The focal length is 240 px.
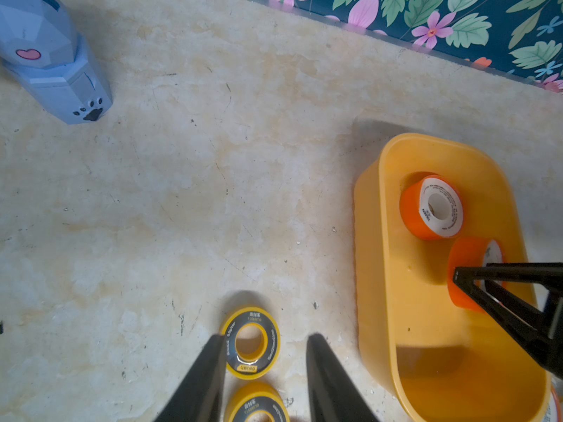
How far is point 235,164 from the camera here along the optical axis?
0.853 feet

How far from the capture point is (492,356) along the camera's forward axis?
0.807 feet

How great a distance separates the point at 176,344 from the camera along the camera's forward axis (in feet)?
0.668

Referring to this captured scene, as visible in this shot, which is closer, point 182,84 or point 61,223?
point 61,223

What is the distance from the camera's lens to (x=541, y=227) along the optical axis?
0.364 m

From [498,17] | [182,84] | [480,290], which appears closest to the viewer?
[480,290]

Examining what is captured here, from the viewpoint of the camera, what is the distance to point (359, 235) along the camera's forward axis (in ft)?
0.807

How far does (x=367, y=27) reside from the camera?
0.397 meters

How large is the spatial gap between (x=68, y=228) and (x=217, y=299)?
14.6cm

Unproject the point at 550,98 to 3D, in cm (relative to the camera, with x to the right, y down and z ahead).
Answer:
(49.1, -19.3, 45.6)

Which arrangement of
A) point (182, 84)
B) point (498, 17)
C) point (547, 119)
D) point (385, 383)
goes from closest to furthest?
point (385, 383) < point (182, 84) < point (498, 17) < point (547, 119)

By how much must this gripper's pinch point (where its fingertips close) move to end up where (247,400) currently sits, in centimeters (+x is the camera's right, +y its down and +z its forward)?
(-2.4, 9.6, 9.9)

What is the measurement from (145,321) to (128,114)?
0.638 ft

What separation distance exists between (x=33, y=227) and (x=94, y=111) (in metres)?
0.113

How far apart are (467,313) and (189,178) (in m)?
0.339

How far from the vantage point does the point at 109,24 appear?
0.261m

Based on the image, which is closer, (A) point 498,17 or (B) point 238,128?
(B) point 238,128

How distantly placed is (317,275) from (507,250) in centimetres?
19.2

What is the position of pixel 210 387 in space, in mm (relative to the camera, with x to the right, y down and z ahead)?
(-21, 49, 69)

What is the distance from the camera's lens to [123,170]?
227 millimetres

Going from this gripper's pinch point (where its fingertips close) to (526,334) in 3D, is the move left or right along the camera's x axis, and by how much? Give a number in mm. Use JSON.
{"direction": "right", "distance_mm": 165}

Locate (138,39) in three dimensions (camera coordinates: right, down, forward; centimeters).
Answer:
(-16.6, -18.6, 26.6)

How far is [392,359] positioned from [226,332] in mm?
132

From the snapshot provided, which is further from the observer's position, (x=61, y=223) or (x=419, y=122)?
(x=419, y=122)

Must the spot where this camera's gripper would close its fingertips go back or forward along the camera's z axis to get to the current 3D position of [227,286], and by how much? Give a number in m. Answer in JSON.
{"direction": "forward", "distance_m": 0.132}

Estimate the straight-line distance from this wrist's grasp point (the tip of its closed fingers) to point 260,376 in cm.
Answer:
15.3

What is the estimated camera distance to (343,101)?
0.323 m
